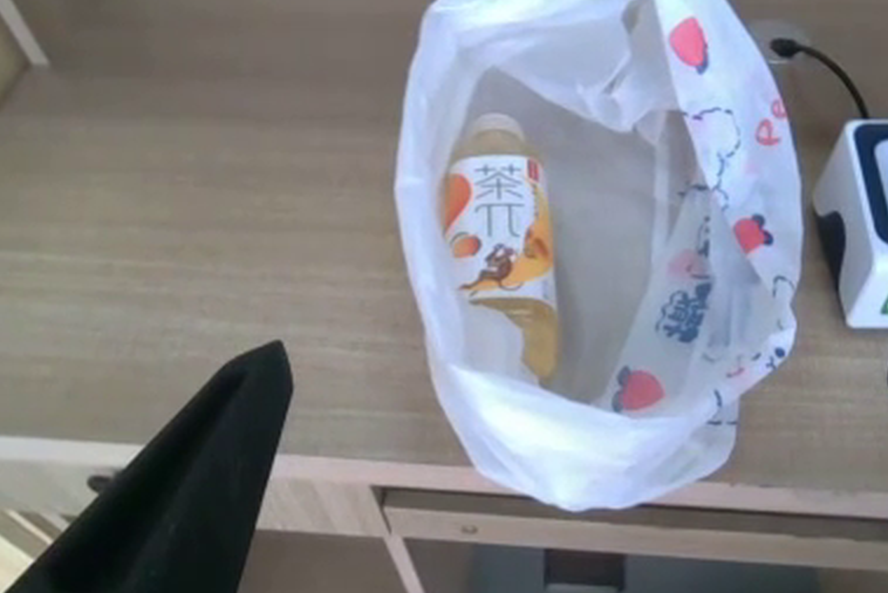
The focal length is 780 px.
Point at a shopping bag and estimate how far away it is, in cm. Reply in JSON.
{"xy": [706, 315], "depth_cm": 44.1}
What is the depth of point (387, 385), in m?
0.440
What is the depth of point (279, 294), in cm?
47.6
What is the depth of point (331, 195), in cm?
52.3
